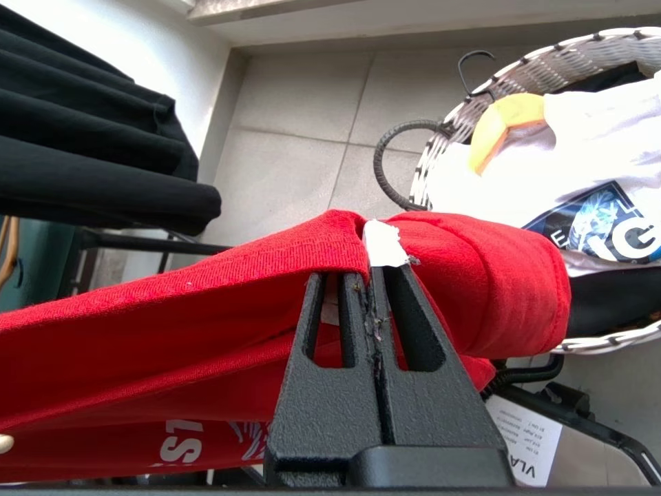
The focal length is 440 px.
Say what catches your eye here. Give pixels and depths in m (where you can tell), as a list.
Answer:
- laundry basket (538, 66): 0.547 m
- wooden hanger (504, 121)
- white neck tag (383, 244)

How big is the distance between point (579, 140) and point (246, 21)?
1013 mm

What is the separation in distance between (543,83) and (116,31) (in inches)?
47.21

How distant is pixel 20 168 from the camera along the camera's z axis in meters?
0.442

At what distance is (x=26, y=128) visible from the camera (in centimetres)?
49.2

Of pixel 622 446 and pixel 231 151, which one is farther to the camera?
pixel 231 151

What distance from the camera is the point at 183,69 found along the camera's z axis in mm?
1424

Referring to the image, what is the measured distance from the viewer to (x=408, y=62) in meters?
1.092

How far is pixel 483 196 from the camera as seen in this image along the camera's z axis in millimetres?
561

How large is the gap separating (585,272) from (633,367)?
13.45 inches

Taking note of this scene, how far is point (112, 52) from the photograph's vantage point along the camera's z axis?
1259 mm

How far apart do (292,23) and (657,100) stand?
921 mm

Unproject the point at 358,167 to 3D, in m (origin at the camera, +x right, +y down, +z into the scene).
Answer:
(0.072, -0.211, 1.159)

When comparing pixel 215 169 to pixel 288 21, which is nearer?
pixel 288 21

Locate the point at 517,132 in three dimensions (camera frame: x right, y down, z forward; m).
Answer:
(0.229, -0.142, 0.550)

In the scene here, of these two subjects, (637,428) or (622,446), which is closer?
(622,446)

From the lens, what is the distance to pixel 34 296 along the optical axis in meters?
0.927

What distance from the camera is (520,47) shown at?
0.902m
